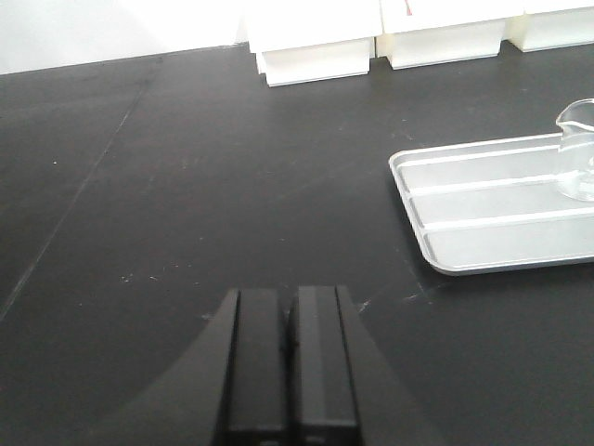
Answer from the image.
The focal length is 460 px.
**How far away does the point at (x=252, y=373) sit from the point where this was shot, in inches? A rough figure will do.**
3 inches

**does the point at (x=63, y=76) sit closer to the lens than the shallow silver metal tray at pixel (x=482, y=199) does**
No

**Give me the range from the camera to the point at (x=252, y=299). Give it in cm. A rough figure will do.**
11 centimetres

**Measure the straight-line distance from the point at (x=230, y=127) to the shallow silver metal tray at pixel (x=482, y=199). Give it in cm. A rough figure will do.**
28 centimetres

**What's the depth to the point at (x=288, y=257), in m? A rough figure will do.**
0.33 metres

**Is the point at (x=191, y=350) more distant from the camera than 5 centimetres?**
Yes

